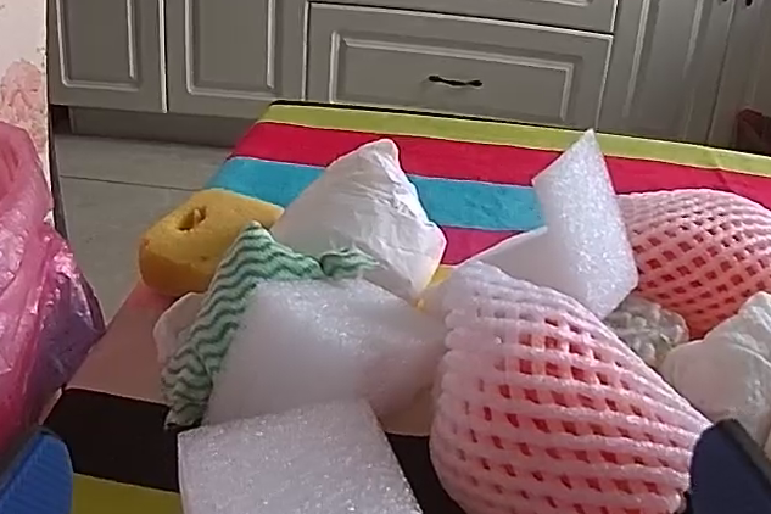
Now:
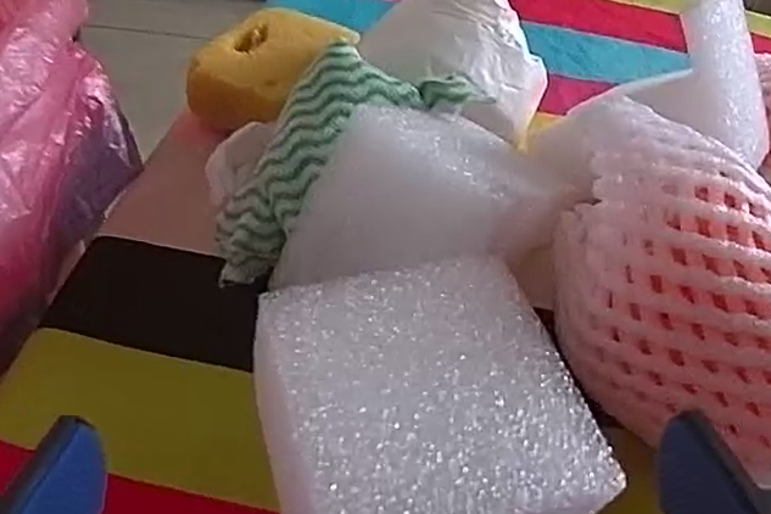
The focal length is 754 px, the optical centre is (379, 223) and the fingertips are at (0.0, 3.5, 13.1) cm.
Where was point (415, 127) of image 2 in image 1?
[306, 298]
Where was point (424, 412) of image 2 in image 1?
out of view
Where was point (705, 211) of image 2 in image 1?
[527, 353]
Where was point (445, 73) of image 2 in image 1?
[344, 246]
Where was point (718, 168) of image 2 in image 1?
[543, 316]
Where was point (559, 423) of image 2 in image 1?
out of view
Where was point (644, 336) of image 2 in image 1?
[482, 455]
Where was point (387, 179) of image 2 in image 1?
[282, 341]
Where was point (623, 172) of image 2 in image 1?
[464, 326]
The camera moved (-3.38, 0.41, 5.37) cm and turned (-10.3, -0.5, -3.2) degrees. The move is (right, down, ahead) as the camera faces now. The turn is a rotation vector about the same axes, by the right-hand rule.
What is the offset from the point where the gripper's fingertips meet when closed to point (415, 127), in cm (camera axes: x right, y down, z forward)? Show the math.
In image 1: (306, 298)
Lens distortion: small
Without the rotation = (306, 298) rotated by (10.3, 0.5, 3.2) degrees = (312, 158)
Parallax in x = 312 - 415 = -103 px
Pixels from centre = 312 - 379 = -67 px
Depth = (focal length * move right - pixels from centre * move ahead) / parallax = (754 * (-3.38) - (-67) * 5.37) / (-103) = (-2548.52 - (-359.79)) / (-103) = -2188.73 / (-103) = 21.2 cm
Right of the camera = (x - centre x) * depth / focal length = (415 - 379) * 21.2 / 754 = 1.0 cm
Down from the camera = (y - centre y) * depth / focal length = (127 - 223) * 21.2 / 754 = -2.7 cm
From the fingertips = (right, down, depth) - fingertips = (1.0, -2.7, 21.2) - (0.0, 3.5, 13.1) = (1.0, -6.2, 8.1) cm
Between the fingers? no
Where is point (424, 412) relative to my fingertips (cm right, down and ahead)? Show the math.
In image 1: out of view, so can't triangulate
Estimated depth ~ 14.6 cm
Right of the camera = (x - centre x) * depth / focal length = (424 - 379) * 14.6 / 754 = 0.9 cm
Down from the camera = (y - centre y) * depth / focal length = (412 - 223) * 14.6 / 754 = 3.7 cm
From the fingertips = (right, down, depth) - fingertips = (0.9, 3.7, 14.6) - (0.0, 3.5, 13.1) = (0.9, 0.2, 1.5) cm
Between the fingers? maybe
